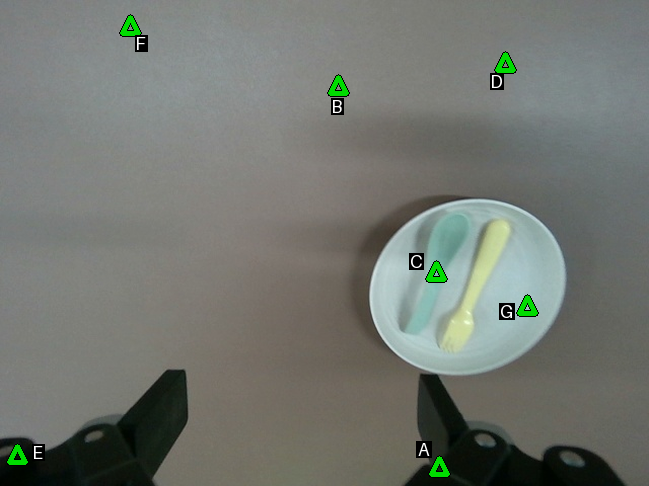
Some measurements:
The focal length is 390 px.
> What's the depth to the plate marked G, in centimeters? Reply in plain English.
Along the camera's viewing axis, the plate marked G is 43.0 centimeters out.
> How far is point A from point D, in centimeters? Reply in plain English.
Point A and point D sit about 37.0 centimeters from each other.
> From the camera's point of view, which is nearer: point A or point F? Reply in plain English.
Weighing point A against point F for camera distance, the nearer is point A.
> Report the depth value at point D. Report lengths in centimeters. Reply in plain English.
The distance between the lens and point D is 35.5 centimeters.
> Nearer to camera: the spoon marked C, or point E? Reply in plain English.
Comparing the spoon marked C with point E, the nearer to the camera is point E.
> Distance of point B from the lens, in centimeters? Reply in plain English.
The camera's distance to point B comes out to 36.1 centimeters.
